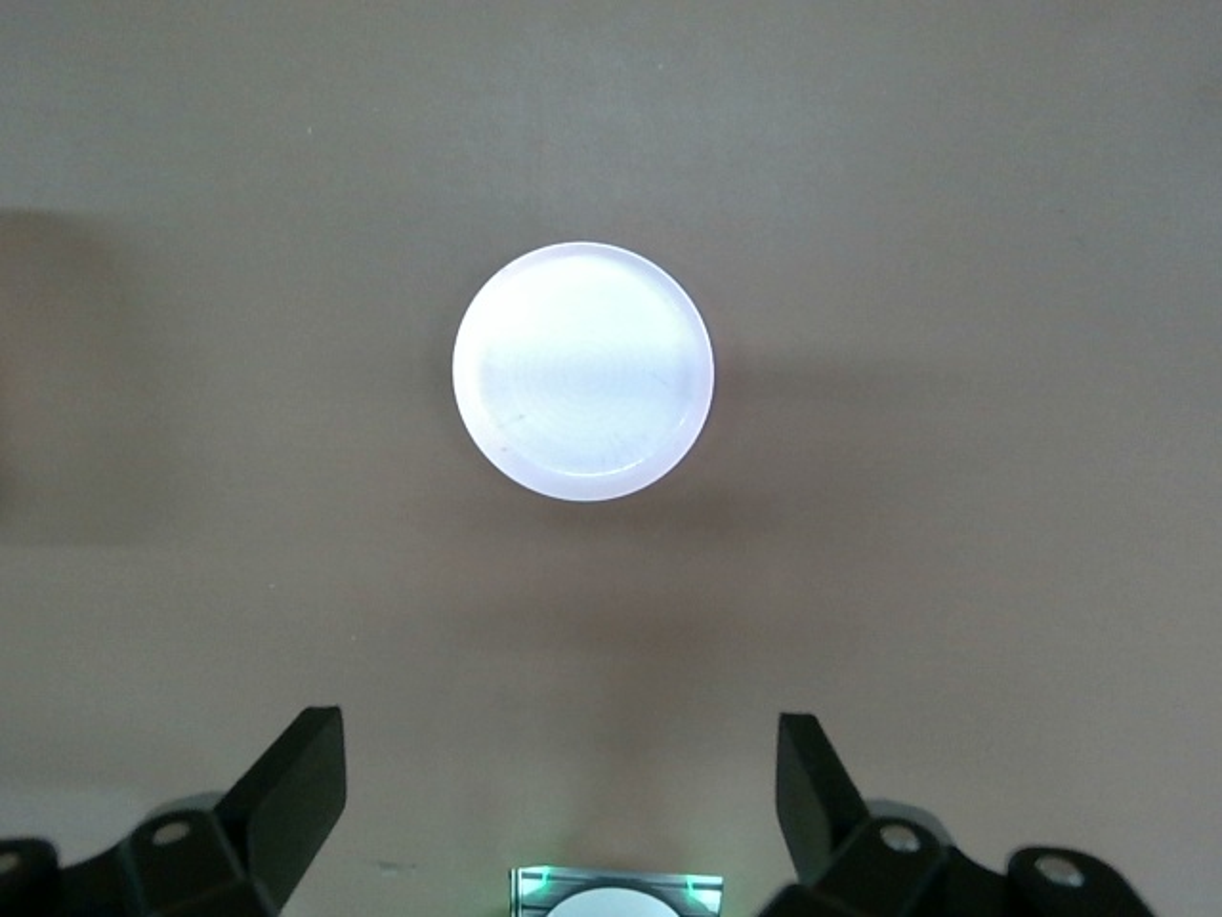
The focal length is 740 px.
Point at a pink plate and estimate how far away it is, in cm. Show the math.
Location: (583, 373)
Opposite edges: (453, 371), (715, 371)
Size in the image = 715 − 453 = 262 px
Actual size ≈ 18.7 cm
Distance = focal length × actual size ÷ size in the image = 740 × 18.7 ÷ 262 = 52.8 cm
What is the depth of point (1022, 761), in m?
0.62
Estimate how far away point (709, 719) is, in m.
0.62
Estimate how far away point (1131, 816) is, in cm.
63.3
